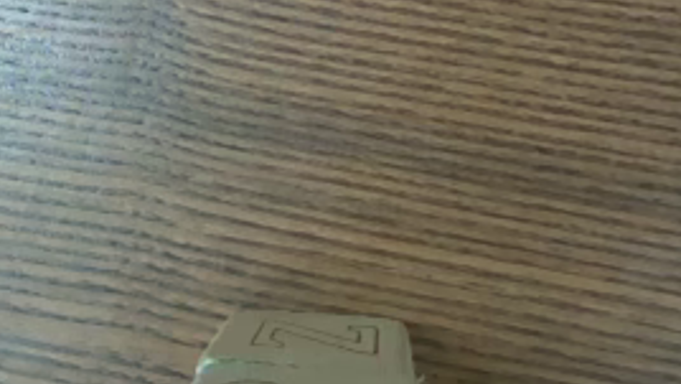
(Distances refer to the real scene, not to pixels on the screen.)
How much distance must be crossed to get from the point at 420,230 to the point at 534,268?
0.066ft

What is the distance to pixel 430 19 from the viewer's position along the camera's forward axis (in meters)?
0.14

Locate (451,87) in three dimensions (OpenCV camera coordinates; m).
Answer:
(0.018, -0.017, 0.139)

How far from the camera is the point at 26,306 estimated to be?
0.15 m

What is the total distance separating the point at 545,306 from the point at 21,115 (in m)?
0.10

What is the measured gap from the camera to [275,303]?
0.14 meters

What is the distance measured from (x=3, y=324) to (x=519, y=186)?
9.6 centimetres

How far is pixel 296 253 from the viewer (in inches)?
5.65

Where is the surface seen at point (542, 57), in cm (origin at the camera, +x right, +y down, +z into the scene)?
(3.3, -2.2, 13.8)

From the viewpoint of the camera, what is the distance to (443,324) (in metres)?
0.14

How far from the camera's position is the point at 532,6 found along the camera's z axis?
138 millimetres

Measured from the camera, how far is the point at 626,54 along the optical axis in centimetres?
13.7

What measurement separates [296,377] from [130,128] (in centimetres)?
5.7

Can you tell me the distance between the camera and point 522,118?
14.0 centimetres

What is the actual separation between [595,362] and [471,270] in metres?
0.03

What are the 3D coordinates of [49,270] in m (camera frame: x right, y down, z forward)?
(-0.053, 0.014, 0.146)

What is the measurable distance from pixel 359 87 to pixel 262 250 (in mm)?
32

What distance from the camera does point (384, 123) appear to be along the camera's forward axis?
141 mm
